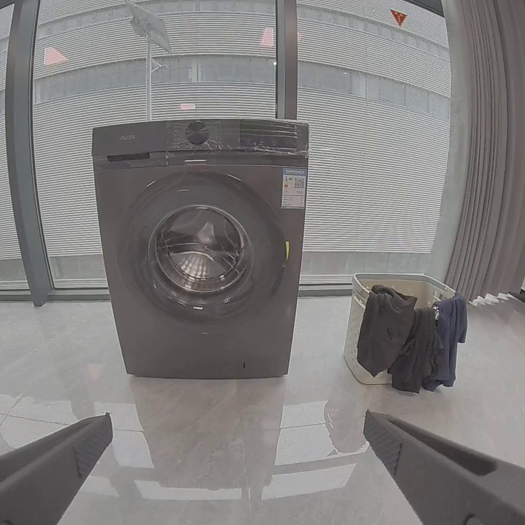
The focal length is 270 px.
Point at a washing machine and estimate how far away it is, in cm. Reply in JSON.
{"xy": [200, 204], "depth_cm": 69.5}
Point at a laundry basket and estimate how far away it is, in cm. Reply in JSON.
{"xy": [422, 286], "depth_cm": 95.9}
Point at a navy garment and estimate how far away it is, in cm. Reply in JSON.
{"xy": [453, 310], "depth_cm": 72.8}
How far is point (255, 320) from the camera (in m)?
0.831
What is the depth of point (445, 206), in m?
1.297
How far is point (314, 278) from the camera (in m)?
1.661
